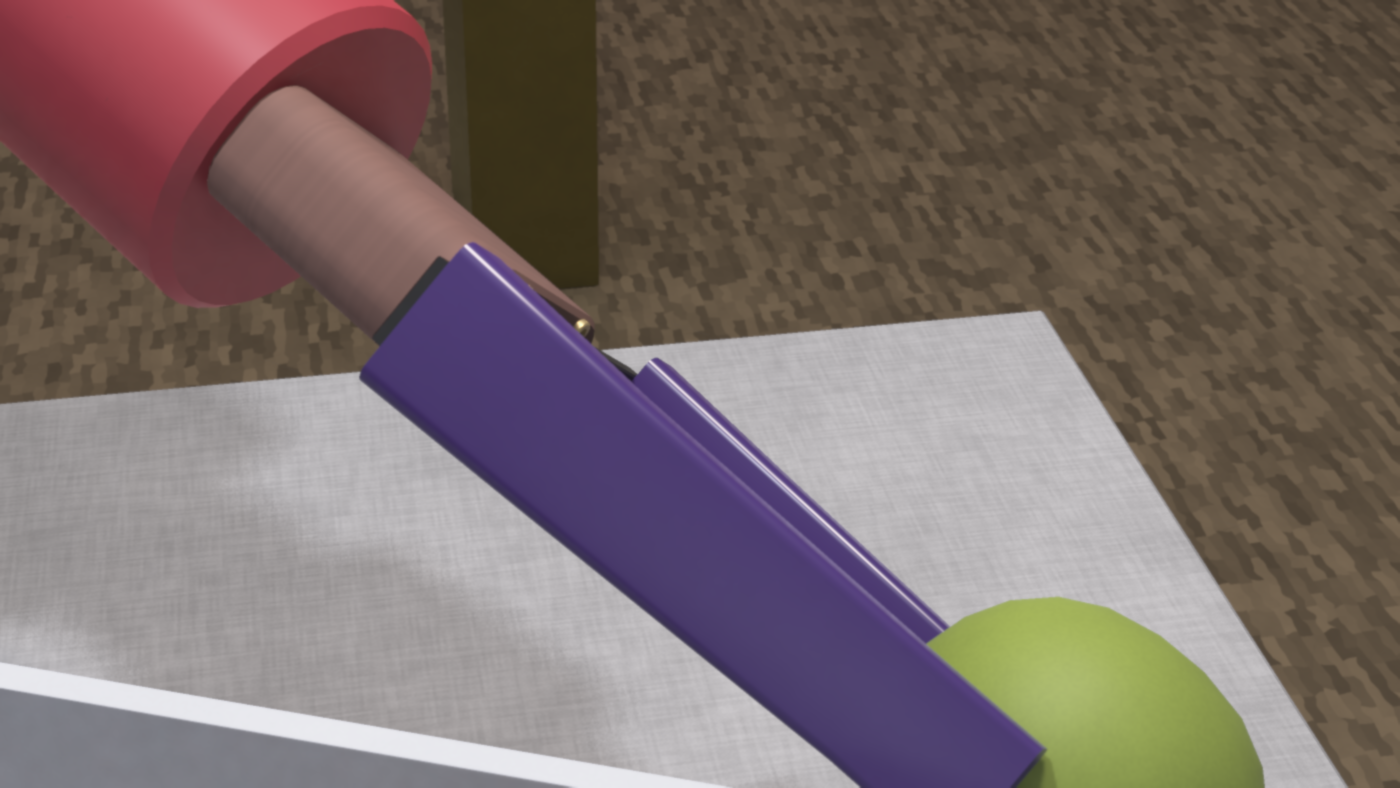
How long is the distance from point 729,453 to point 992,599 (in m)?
0.202

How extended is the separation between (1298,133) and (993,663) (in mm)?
2255

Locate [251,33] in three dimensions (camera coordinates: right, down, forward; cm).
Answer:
(-8.2, -6.6, 40.2)

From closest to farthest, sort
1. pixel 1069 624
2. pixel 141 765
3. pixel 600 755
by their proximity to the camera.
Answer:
pixel 141 765
pixel 1069 624
pixel 600 755

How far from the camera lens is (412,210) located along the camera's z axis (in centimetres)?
39.1

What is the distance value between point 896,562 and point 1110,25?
2.213 meters

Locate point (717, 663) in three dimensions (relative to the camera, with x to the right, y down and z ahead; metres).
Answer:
(0.003, 0.042, 0.343)

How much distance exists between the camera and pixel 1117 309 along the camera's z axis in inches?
84.91

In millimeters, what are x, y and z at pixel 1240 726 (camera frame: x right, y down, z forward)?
(89, 55, 363)

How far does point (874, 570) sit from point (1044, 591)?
21.2 cm

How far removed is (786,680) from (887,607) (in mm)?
88

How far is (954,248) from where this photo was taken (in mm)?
2256

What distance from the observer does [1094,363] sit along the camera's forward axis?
6.796 ft

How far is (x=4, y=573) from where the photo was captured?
0.630m

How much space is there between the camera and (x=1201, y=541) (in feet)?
6.026

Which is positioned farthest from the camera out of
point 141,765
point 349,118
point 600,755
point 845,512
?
point 845,512

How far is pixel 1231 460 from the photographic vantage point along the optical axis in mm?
1938

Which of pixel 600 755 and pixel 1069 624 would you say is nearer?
pixel 1069 624

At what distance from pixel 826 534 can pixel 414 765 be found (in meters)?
0.137

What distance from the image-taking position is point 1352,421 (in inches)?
78.52

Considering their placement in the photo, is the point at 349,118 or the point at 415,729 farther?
the point at 415,729

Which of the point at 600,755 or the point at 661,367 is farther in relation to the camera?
the point at 600,755

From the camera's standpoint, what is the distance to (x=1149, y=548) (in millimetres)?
649
